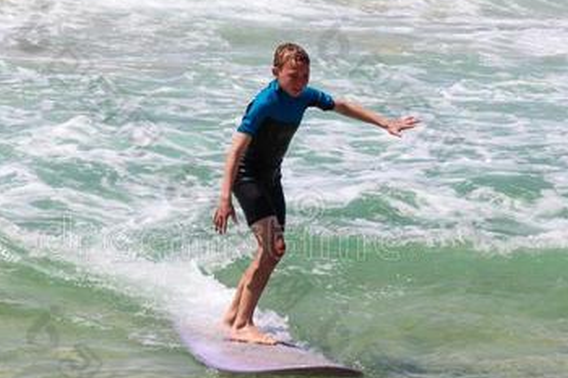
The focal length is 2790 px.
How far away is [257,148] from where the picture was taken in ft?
48.5

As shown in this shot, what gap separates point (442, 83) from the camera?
31.2 m

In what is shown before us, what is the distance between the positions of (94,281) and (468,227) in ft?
12.4

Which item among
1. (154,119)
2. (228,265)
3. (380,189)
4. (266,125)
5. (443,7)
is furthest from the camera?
(443,7)

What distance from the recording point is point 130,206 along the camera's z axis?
21061mm

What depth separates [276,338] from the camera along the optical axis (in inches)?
602

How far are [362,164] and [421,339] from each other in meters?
7.98

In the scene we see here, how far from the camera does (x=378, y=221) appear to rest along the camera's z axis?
20.8 metres

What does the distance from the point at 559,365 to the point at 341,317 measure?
2.00 meters

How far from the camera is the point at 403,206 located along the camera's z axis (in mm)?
21504

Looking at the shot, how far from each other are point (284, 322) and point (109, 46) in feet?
56.8

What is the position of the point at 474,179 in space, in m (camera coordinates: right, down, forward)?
(1.57, -0.08, 23.07)

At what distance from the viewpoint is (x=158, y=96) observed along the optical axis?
28294mm

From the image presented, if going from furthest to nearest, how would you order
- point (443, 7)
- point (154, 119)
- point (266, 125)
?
point (443, 7) > point (154, 119) > point (266, 125)

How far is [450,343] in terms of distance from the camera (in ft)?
52.3

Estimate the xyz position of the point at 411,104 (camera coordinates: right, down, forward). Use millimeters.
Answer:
(1334, -883, 29278)

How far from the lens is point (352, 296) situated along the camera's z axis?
17566 millimetres

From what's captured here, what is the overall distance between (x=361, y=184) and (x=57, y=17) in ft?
49.7

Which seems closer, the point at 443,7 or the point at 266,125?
the point at 266,125

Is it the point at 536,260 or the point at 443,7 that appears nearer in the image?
the point at 536,260

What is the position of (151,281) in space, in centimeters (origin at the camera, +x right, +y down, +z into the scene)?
(-84, 59, 1781)

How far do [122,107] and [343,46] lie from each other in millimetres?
8577

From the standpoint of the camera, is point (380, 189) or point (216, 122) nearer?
point (380, 189)
